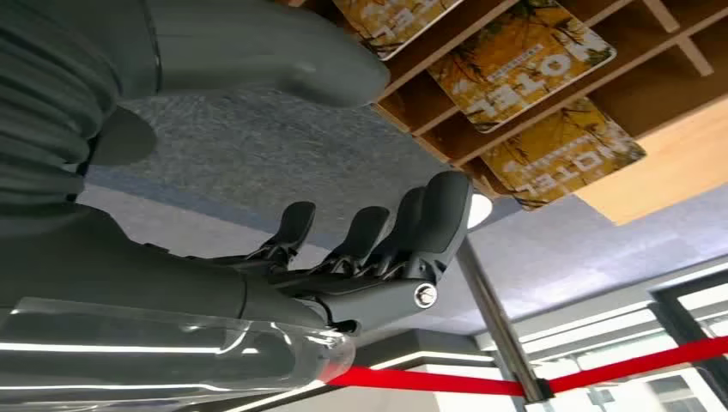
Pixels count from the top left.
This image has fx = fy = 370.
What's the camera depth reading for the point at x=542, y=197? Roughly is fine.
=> Approx. 7 in.
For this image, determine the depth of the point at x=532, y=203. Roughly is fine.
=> Approx. 8 in.
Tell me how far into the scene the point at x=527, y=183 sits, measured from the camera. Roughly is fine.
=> Approx. 8 in.
